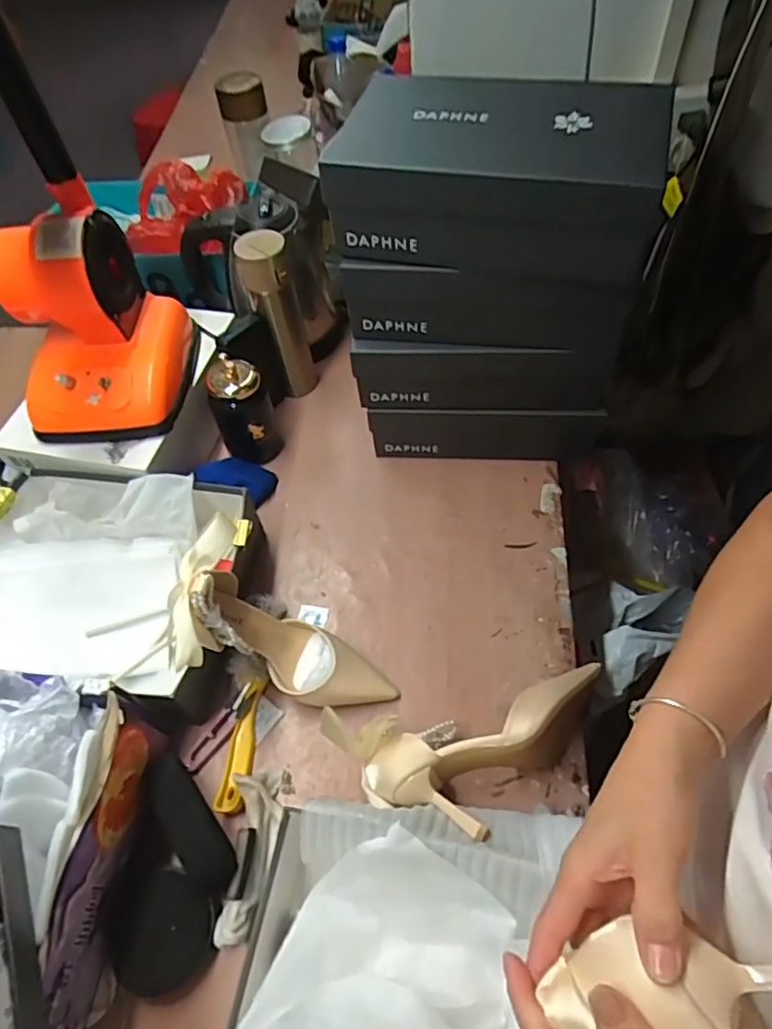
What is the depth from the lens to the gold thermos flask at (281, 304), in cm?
84.4
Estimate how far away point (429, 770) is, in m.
0.542
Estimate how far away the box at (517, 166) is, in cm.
59.4
